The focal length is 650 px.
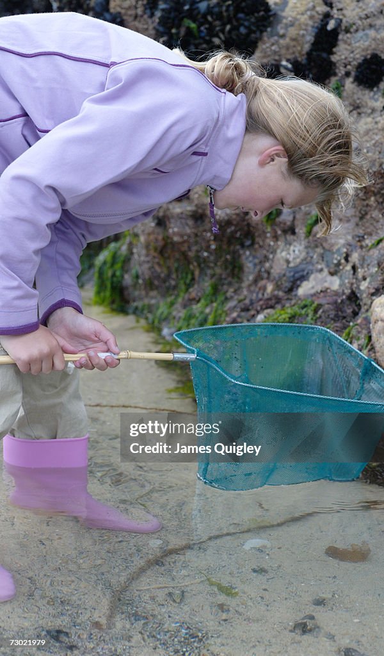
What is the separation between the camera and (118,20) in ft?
15.2

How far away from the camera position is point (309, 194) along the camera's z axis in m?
2.29

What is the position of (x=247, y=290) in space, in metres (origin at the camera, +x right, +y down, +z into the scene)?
(0.38, -0.25, 4.44)

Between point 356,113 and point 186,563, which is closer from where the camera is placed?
point 186,563

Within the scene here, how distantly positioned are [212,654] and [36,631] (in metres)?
0.49

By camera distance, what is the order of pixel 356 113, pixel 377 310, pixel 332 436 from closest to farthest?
1. pixel 332 436
2. pixel 377 310
3. pixel 356 113

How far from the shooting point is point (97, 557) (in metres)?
2.16

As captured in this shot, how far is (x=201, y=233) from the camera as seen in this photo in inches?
185

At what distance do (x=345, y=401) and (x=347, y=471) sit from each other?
1.80ft

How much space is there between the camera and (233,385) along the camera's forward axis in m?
2.29

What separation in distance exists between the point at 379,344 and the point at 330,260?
107 cm

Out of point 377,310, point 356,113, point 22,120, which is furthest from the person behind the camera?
point 356,113

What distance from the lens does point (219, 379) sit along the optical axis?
2.36m

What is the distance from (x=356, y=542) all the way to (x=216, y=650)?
74cm

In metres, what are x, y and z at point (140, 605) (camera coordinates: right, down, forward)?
(-0.15, 0.82, 1.93)

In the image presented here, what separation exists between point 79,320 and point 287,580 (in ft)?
3.73

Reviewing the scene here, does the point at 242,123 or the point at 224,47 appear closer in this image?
the point at 242,123

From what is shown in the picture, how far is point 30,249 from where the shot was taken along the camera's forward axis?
6.16 feet

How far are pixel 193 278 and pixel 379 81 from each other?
190 centimetres

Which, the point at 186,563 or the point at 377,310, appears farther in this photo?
the point at 377,310

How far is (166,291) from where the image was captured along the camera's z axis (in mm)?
5258

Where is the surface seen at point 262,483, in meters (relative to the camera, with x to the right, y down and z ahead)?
(0.26, 0.59, 2.47)

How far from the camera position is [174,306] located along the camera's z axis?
504 centimetres
